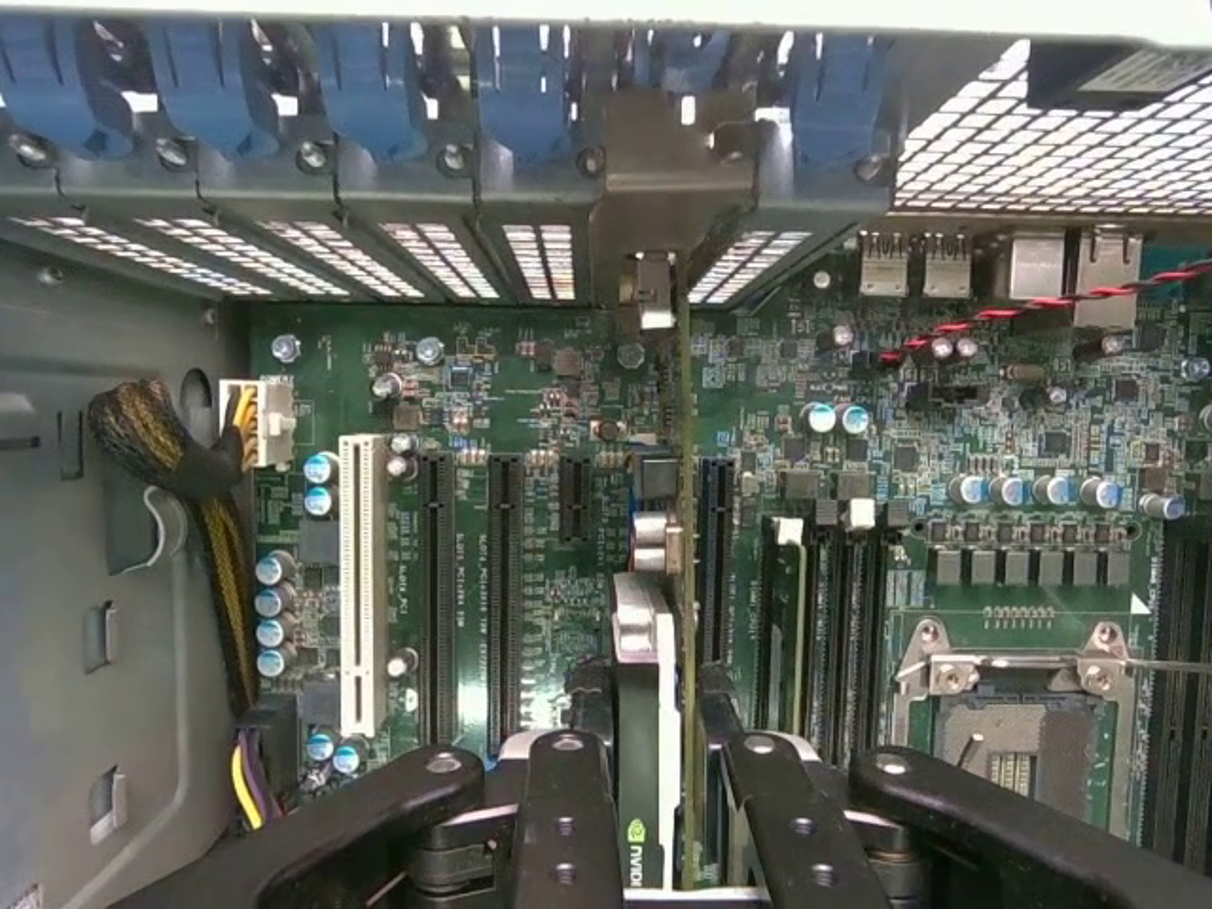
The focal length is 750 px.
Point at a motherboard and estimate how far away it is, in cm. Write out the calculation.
Position in the image: (928, 531)
Edges: (257, 501), (1160, 554)
Size in the image = √((1160 - 257)² + (554 - 501)²) = 905 px
Physical size ≈ 27.5 cm
Depth = focal length × physical size / size in the image = 750 × 27.5 / 905 = 22.8 cm
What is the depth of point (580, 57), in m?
0.103
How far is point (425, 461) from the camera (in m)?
0.213
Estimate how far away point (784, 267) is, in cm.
15.6
